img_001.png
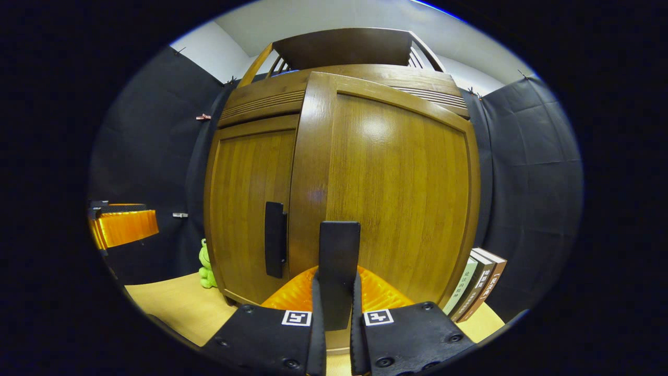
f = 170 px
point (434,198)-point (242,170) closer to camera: Point (434,198)
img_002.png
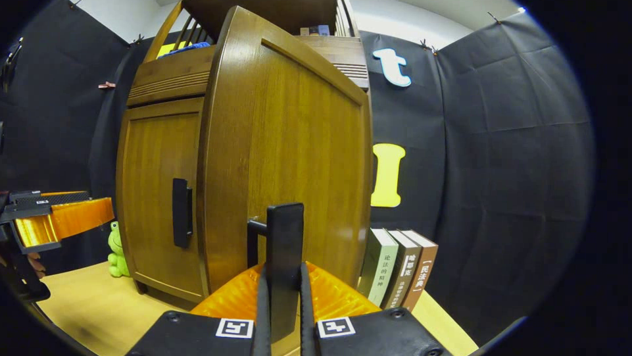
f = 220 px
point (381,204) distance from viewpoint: 38.0in
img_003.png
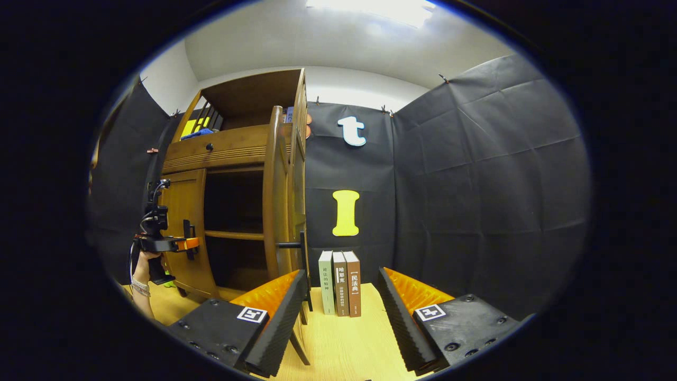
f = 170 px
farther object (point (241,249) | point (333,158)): Point (333,158)
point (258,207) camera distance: 30.9in
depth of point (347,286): 19.4in
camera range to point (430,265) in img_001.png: 7.5in
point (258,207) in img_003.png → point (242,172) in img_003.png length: 14.2in
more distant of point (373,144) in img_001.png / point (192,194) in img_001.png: Point (192,194) in img_001.png
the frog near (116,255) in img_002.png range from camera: 16.1in
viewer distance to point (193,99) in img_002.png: 13.6in
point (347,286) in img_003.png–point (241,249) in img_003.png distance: 23.5in
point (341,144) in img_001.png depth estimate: 6.5in
